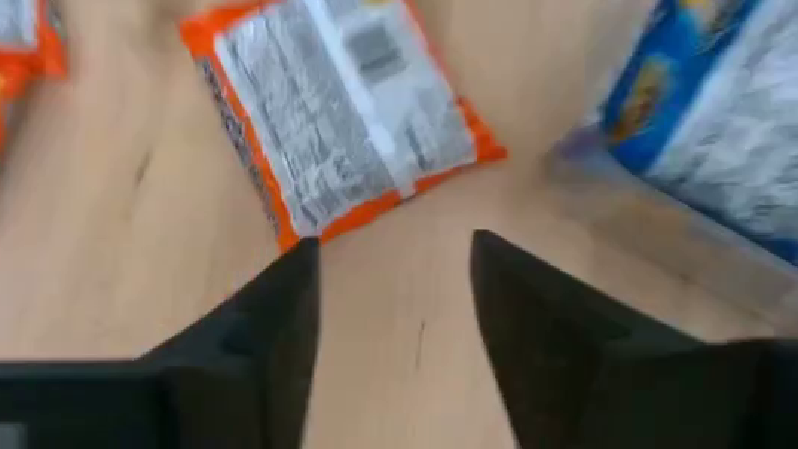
Seen from the gripper's frame, the fingertips reach the blue-packet bin at x=731, y=78 by moving 0.13 m right, 0.03 m up and 0.07 m forward.
